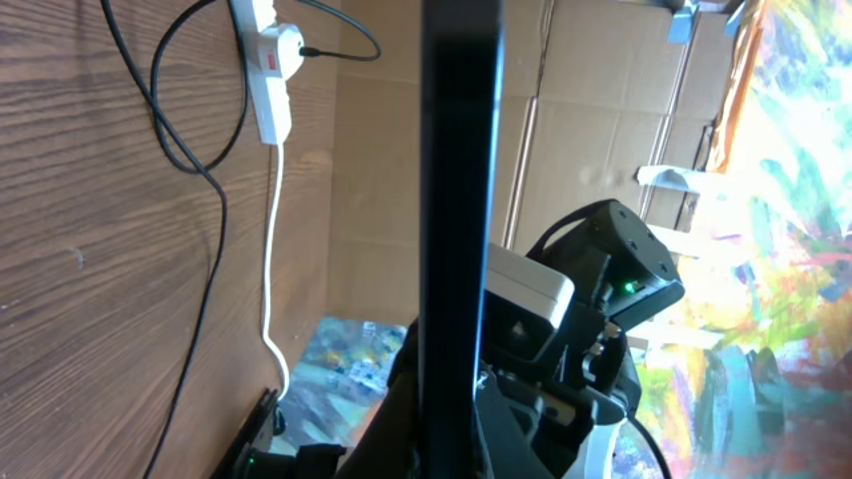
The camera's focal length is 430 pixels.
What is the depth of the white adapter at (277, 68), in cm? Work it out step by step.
Real size ≈ 6.1 cm
Opposite edges: (248, 74), (300, 64)
Size in the image = sqrt((300 - 248)^2 + (74 - 64)^2) = 53 px
Distance = focal length * real size / size in the image = 430 * 6.1 / 53 = 49.5 cm
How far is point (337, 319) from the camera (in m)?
1.140
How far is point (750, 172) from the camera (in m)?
0.984
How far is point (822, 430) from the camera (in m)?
1.189
